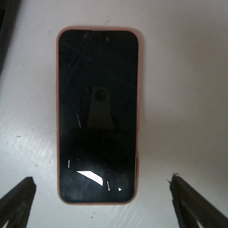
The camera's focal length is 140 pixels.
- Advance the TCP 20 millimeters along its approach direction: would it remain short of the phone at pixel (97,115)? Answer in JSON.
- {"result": true}
